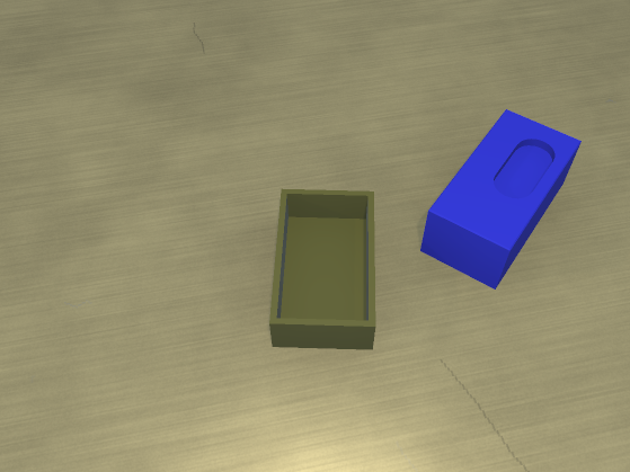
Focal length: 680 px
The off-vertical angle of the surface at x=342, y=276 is 90°.
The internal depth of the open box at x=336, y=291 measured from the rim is 1.5 cm.
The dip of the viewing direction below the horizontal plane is 52°.
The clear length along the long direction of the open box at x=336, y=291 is 6.0 cm.
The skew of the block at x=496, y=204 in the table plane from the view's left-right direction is 56°.
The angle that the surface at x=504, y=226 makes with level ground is 0°.
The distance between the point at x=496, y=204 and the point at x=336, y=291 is 7.2 cm.
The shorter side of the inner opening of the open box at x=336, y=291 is 3.4 cm.
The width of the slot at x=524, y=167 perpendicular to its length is 1.6 cm.
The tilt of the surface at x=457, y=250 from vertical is 0°.
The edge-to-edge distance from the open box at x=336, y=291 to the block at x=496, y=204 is 2.1 cm.
